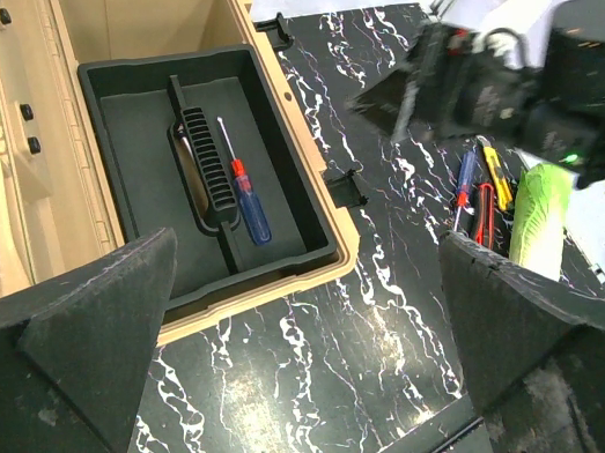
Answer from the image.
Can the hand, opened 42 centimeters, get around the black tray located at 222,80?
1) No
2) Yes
2)
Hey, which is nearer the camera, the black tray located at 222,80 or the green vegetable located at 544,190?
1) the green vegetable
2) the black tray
2)
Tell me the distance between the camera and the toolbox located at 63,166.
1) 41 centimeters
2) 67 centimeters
1)
